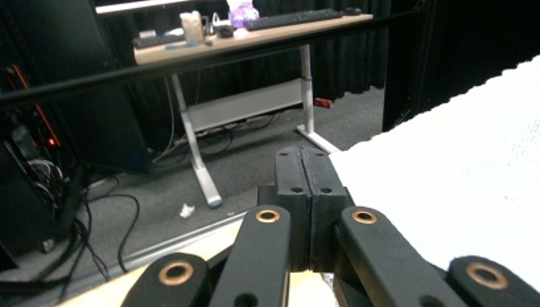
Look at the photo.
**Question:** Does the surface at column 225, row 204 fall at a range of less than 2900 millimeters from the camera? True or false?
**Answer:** True.

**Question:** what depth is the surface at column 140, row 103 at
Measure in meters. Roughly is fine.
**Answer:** From the lens, the surface at column 140, row 103 is about 1.73 meters away.

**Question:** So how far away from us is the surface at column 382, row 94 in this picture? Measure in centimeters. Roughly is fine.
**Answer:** The surface at column 382, row 94 is at a depth of 236 centimeters.

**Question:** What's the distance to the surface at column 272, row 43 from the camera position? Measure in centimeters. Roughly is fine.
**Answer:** Along the camera's viewing axis, the surface at column 272, row 43 is 99 centimeters out.

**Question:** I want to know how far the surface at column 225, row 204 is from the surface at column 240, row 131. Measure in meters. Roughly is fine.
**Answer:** The 3D distance between the surface at column 225, row 204 and the surface at column 240, row 131 comes to 0.74 meters.

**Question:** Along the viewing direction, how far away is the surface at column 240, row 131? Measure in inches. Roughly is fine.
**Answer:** The z-distance from the camera to the surface at column 240, row 131 is 80 inches.

